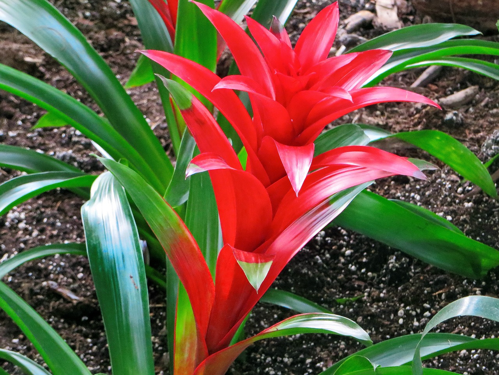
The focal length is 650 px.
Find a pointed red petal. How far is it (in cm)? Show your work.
Pixel: (281, 259)
Opposite edges: (206, 340), (359, 189)
Apparent size = sqrt((359 - 206)^2 + (340 - 189)^2) = 215 px
Real size: about 12.9 cm
Depth = focal length * real size / apparent size = 650 * 12.9 / 215 = 39.0 cm
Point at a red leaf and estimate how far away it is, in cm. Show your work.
Pixel: (206, 90)
Opposite edges: (148, 50), (256, 136)
Apparent size = sqrt((256 - 148)^2 + (136 - 50)^2) = 138 px
Real size: about 7.6 cm
Depth = focal length * real size / apparent size = 650 * 7.6 / 138 = 35.8 cm
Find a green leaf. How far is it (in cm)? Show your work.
Pixel: (416, 36)
Opposite edges: (349, 51), (478, 31)
Apparent size = sqrt((478 - 349)^2 + (51 - 31)^2) = 131 px
Real size: about 11.1 cm
Depth = focal length * real size / apparent size = 650 * 11.1 / 131 = 55.1 cm
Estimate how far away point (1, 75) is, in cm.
49.7
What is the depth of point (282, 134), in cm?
36.1
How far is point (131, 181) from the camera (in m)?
0.377
